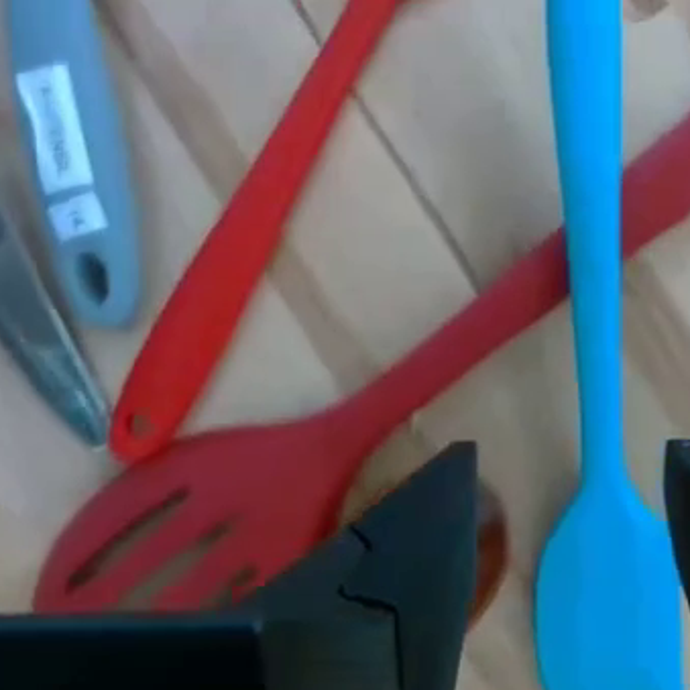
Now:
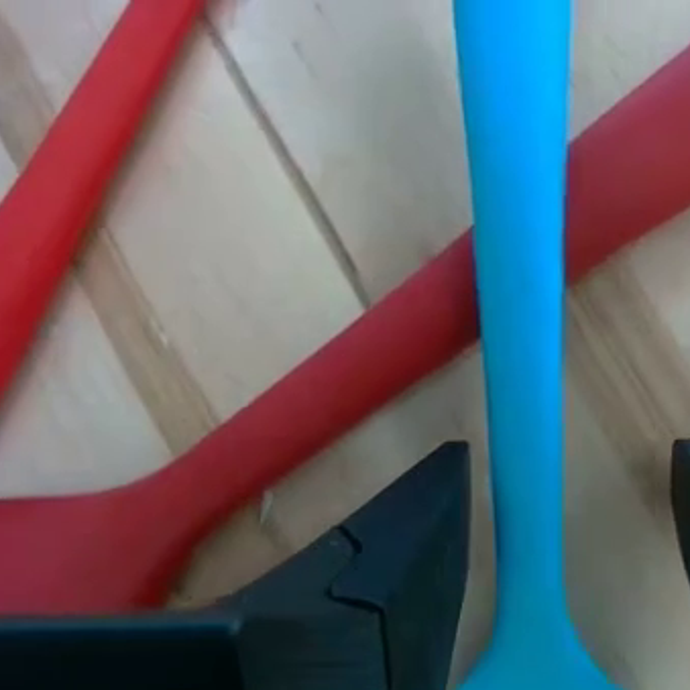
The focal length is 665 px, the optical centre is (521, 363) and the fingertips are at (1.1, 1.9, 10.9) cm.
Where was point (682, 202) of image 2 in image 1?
[682, 215]
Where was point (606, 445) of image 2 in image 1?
[637, 371]
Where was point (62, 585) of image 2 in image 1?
[271, 492]
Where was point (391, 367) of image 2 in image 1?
[503, 325]
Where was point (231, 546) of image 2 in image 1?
[389, 452]
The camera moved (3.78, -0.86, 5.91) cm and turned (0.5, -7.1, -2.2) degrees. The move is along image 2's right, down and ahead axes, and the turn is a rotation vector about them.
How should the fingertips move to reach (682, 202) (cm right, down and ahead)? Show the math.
Same point in image 1: (682, 215)
Lens distortion: small
With the camera's turn undone = (682, 215) rotated by (-0.5, 7.1, 2.2) degrees = (778, 224)
Shift in x = 778 - 682 = 96 px
Pixels from centre = 778 - 521 = 257 px
Depth = (focal length * move right - pixels from centre * move ahead) / shift = (665 * 3.78 - 257 * 5.91) / 96 = (2513.7 - 1518.87) / 96 = 994.83 / 96 = 10.4 cm
Right of the camera = (x - centre x) * depth / focal length = (682 - 521) * 10.4 / 665 = 2.5 cm
Down from the camera = (y - centre y) * depth / focal length = (202 - 363) * 10.4 / 665 = -2.5 cm
Offset = (right, down, depth) - fingertips = (2.5, -2.5, 10.4) - (1.1, 1.9, 10.9) = (1.4, -4.4, -0.5) cm
Is that point where the fingertips would close? no
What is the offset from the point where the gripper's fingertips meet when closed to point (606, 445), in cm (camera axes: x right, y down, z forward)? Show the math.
Same point in image 1: (637, 371)
Lens distortion: small
With the camera's turn undone = (637, 371) rotated by (-0.5, 7.1, 2.2) degrees = (724, 383)
Shift in x = 724 - 606 = 118 px
Pixels from centre = 724 - 521 = 203 px
Depth = (focal length * move right - pixels from centre * move ahead) / shift = (665 * 3.78 - 203 * 5.91) / 118 = (2513.7 - 1199.73) / 118 = 1313.97 / 118 = 11.1 cm
Right of the camera = (x - centre x) * depth / focal length = (606 - 521) * 11.1 / 665 = 1.4 cm
Down from the camera = (y - centre y) * depth / focal length = (445 - 363) * 11.1 / 665 = 1.4 cm
Offset = (right, down, depth) - fingertips = (1.4, 1.4, 11.1) - (1.1, 1.9, 10.9) = (0.3, -0.5, 0.2) cm
Is that point where the fingertips would close? yes
